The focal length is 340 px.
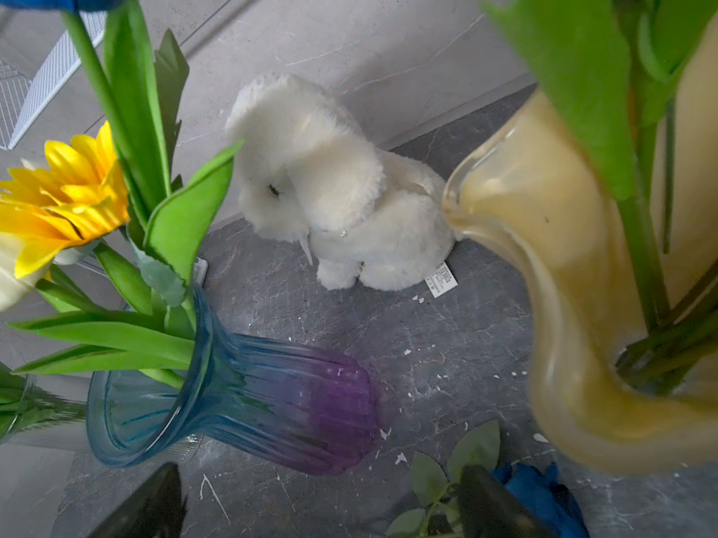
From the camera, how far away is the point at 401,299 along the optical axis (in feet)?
1.216

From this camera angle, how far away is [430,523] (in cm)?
27.4

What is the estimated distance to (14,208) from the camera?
0.359ft

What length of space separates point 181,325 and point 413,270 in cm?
21.9

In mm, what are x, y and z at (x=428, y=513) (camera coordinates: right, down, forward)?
(55, 186, 278)

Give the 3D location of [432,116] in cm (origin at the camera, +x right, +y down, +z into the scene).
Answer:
(9.1, -18.3, 46.1)

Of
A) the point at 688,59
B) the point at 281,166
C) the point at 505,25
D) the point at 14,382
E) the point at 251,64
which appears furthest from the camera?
the point at 251,64

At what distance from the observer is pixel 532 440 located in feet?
0.886

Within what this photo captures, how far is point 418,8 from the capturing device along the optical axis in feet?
1.196

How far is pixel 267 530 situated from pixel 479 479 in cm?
33.3

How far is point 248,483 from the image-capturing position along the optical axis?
1.185 ft

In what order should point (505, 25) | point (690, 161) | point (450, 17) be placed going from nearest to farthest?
point (505, 25)
point (690, 161)
point (450, 17)

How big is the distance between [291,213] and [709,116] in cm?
21.0

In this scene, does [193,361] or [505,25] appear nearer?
[505,25]

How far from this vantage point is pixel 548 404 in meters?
0.085

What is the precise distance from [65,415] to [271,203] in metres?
0.296

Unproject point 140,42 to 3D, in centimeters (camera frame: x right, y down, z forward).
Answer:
(-7.0, -6.7, 10.5)

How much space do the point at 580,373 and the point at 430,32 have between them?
39.3 cm

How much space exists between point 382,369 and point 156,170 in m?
0.277

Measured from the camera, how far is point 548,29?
7.3cm

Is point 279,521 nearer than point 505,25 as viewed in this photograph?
No

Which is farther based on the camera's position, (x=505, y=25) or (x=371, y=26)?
(x=371, y=26)

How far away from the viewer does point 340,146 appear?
0.723 feet
